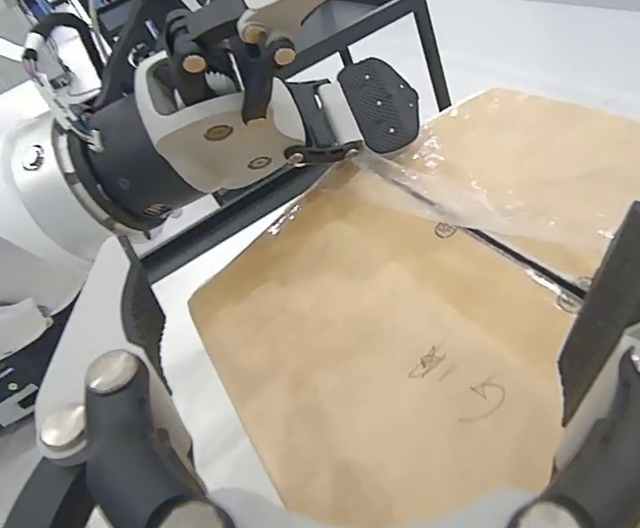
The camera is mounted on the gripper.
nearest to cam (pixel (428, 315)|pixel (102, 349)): Pixel (102, 349)
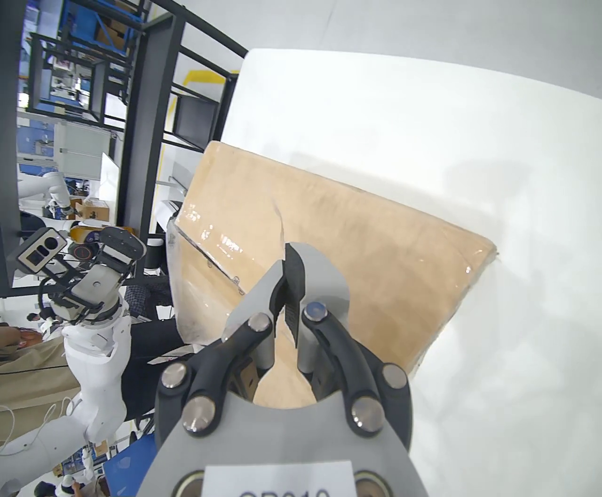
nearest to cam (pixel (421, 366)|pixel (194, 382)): Pixel (194, 382)
